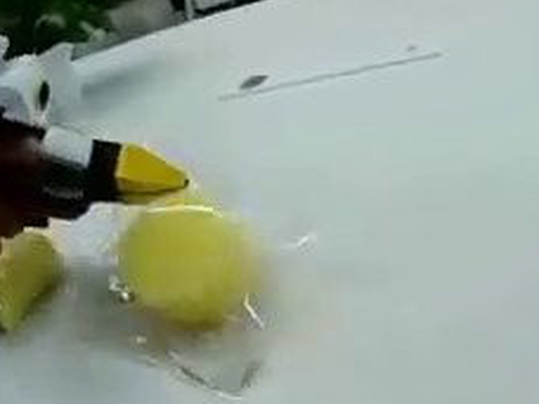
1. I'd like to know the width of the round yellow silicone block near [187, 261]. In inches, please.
3.3
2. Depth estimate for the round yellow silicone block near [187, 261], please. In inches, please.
11.2
